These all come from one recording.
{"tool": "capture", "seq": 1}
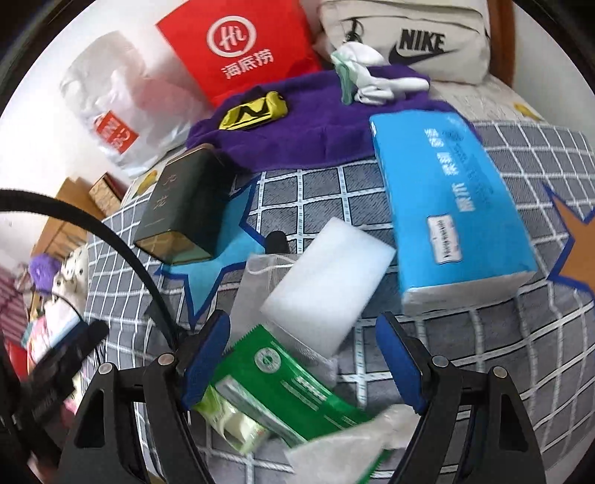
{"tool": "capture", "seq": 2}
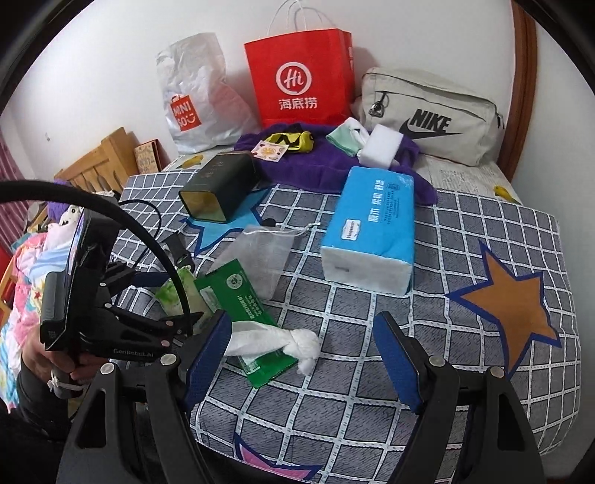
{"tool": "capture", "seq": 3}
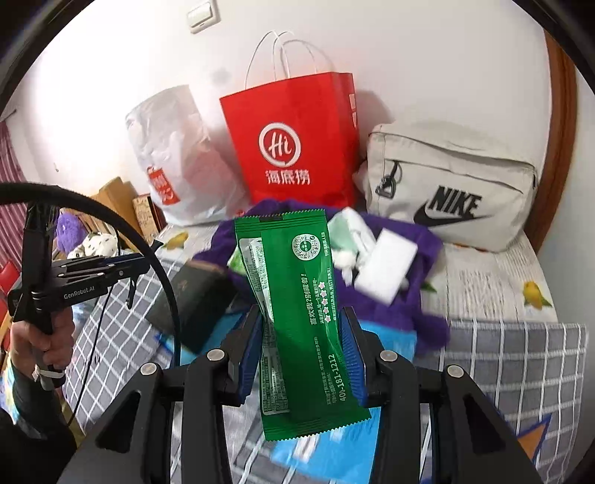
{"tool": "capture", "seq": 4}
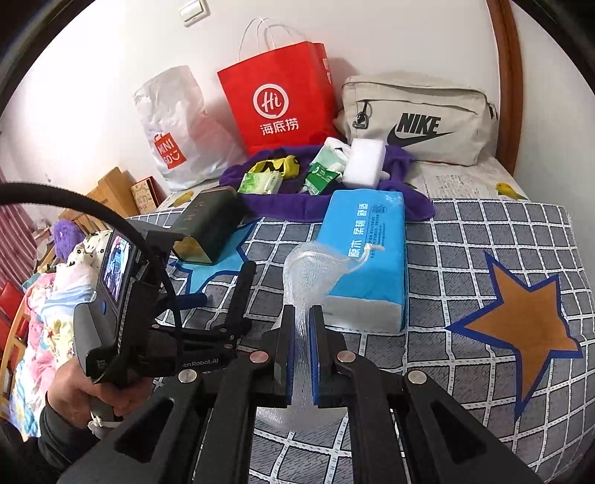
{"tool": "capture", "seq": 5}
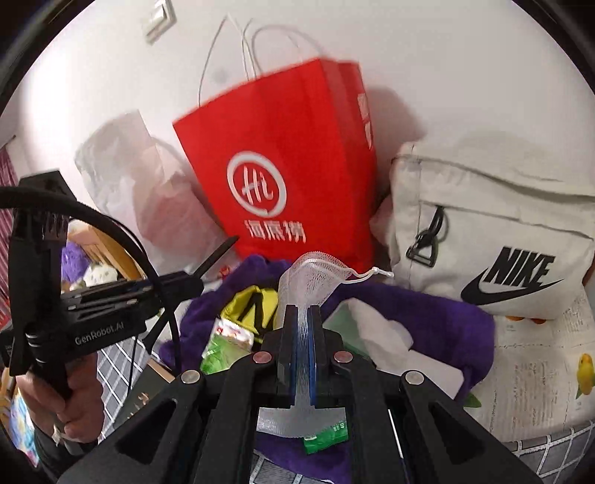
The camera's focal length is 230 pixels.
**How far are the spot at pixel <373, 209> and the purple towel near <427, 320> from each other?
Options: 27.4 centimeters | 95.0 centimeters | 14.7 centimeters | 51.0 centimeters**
14.7 centimeters

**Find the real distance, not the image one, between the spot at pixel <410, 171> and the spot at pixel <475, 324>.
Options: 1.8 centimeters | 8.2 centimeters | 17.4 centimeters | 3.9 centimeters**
17.4 centimeters

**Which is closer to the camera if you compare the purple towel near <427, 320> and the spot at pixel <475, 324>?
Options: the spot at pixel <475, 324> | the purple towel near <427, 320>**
the spot at pixel <475, 324>

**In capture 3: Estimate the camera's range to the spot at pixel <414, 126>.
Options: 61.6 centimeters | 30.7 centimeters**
30.7 centimeters

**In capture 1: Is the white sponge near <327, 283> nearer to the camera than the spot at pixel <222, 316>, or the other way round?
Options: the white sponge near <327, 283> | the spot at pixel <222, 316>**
the spot at pixel <222, 316>

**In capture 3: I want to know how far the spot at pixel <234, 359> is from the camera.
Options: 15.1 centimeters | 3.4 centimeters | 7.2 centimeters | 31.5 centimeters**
7.2 centimeters

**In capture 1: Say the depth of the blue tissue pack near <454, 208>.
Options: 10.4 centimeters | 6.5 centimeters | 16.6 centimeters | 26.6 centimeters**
10.4 centimeters

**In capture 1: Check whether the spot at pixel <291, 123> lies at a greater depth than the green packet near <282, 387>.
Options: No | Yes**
Yes

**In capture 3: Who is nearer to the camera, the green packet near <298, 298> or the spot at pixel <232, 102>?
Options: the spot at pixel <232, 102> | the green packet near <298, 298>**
the green packet near <298, 298>

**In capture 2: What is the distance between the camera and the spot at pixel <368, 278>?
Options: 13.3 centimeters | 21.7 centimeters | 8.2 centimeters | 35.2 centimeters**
21.7 centimeters

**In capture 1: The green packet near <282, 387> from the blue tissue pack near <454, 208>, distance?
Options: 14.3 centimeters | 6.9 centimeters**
14.3 centimeters

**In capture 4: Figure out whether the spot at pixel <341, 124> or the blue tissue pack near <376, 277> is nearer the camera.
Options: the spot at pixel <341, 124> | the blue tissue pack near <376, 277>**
the blue tissue pack near <376, 277>

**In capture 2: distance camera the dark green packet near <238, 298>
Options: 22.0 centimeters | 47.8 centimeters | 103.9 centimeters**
22.0 centimeters

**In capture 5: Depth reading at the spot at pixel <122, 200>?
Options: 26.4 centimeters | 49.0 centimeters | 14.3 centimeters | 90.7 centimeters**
26.4 centimeters

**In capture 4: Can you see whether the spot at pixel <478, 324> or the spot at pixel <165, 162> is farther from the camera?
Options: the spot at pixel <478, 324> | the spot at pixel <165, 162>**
the spot at pixel <165, 162>

